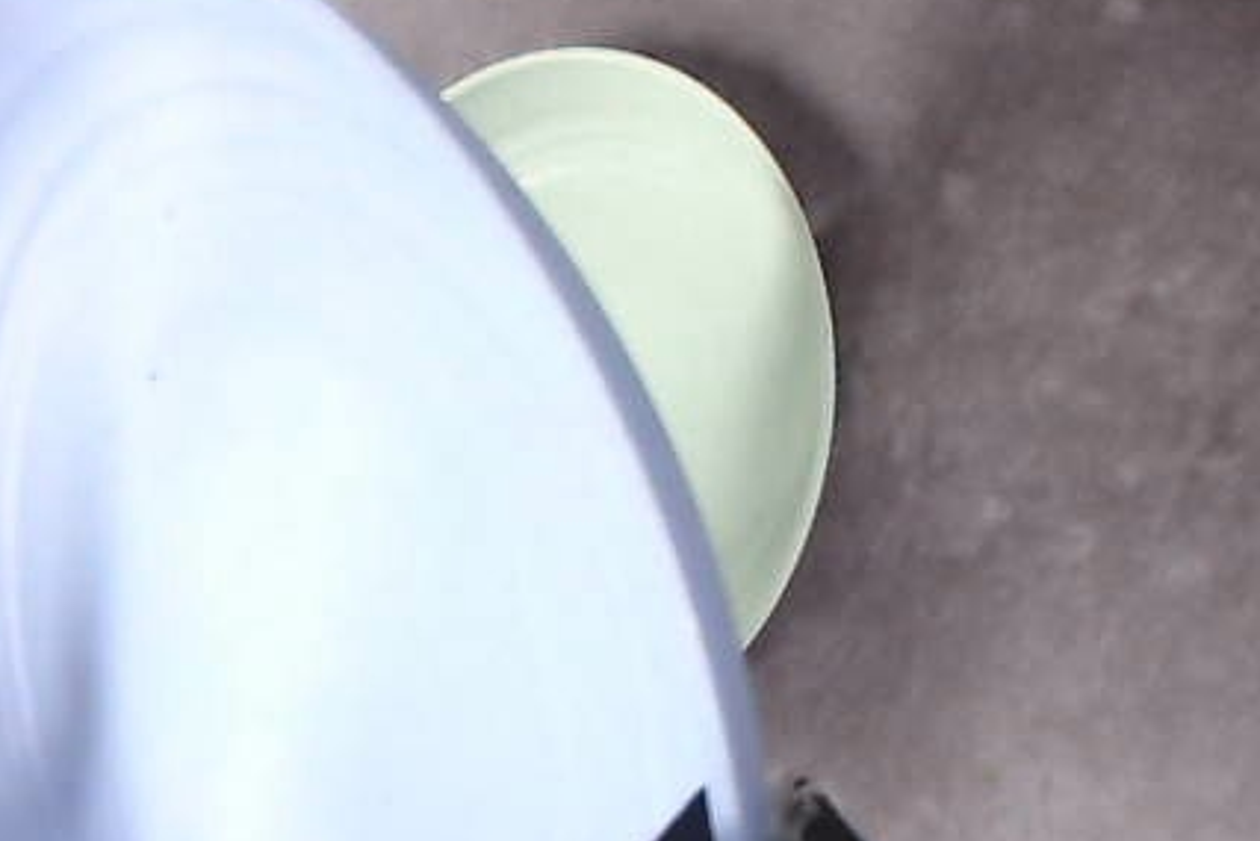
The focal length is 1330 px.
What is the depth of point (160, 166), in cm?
16.4
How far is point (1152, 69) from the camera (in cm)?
31.4
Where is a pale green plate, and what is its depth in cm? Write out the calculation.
Position in the image: (659, 187)
Edges: (567, 50), (816, 505)
Size in pixels = sqrt((816 - 567)**2 + (505 - 50)**2) = 519 px
True size ~ 14.7 cm
Distance = focal length * true size / size in pixels = 1330 * 14.7 / 519 = 37.7 cm
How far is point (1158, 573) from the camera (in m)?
0.310
